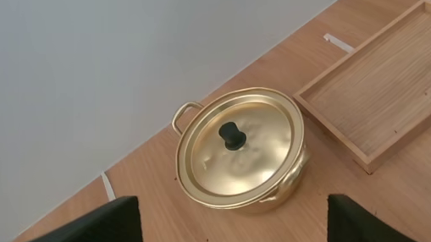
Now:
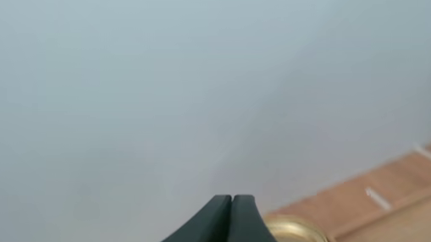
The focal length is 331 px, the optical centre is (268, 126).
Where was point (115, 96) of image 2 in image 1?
[31, 20]
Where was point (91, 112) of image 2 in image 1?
[6, 44]
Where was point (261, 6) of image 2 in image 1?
out of view
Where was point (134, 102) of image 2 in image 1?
[59, 24]
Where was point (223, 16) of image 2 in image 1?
out of view
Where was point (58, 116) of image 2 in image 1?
out of view
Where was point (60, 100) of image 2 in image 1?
out of view
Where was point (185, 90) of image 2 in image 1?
out of view
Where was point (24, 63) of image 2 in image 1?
out of view
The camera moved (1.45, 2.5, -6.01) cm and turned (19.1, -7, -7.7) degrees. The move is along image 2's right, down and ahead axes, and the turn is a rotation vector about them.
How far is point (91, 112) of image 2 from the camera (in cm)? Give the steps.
Match in image 1: (6, 44)
Lens distortion: too large to triangulate
Estimated depth: about 49.8 cm
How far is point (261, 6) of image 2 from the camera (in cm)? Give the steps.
Match in image 1: out of view, so can't triangulate
Estimated depth: about 53.0 cm
